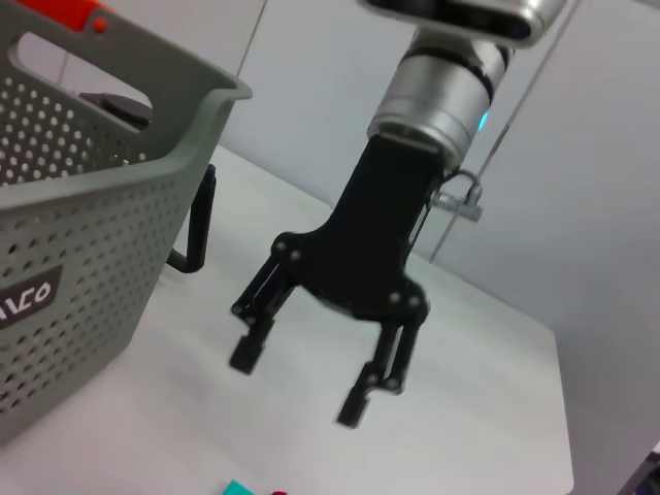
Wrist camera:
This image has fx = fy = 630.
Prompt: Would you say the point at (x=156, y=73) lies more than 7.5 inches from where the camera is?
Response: Yes.

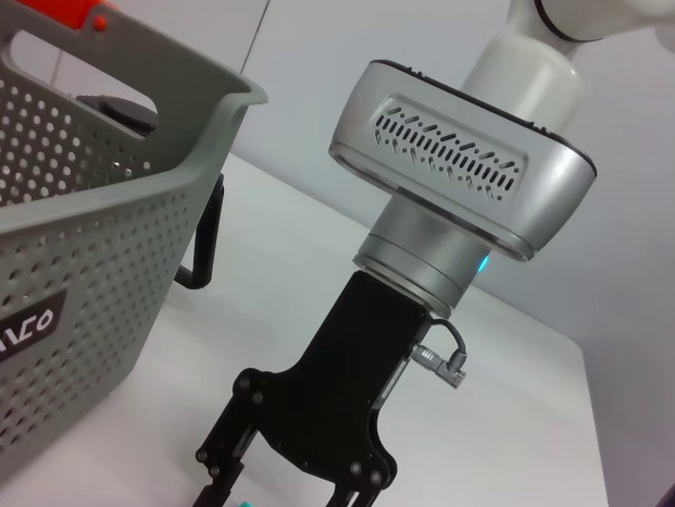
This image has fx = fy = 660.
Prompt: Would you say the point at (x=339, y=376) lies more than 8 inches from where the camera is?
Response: Yes.

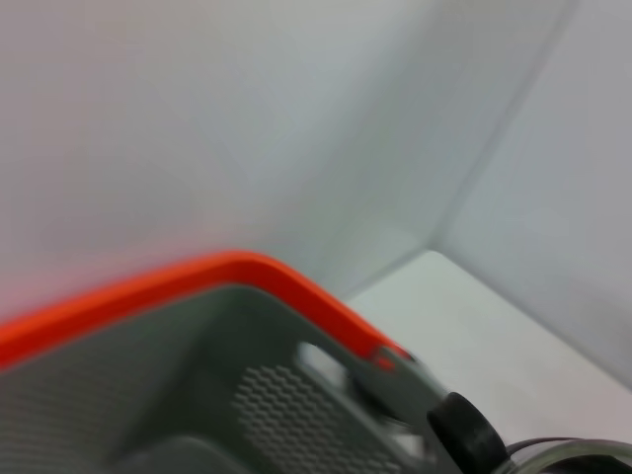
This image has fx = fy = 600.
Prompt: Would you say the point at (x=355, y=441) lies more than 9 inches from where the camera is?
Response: Yes.

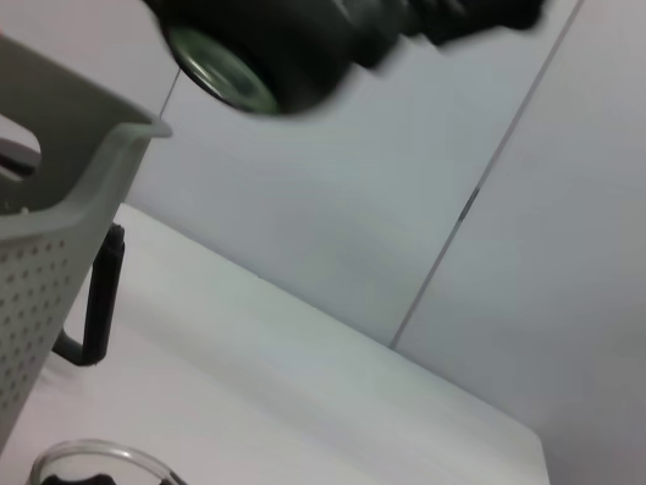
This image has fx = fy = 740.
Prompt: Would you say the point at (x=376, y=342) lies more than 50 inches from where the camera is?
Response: No.

